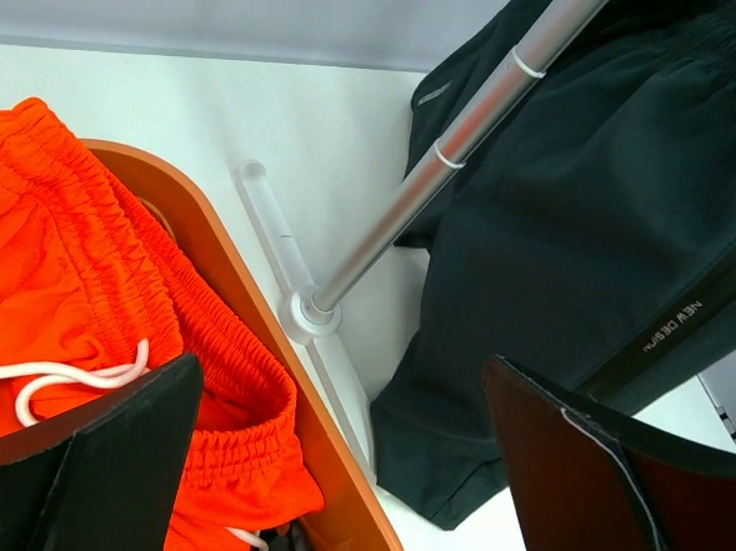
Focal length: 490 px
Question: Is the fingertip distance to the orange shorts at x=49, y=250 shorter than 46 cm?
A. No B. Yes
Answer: B

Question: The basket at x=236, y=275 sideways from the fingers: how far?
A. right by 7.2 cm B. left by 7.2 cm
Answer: B

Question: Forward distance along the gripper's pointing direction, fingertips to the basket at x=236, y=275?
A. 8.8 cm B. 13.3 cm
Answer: B

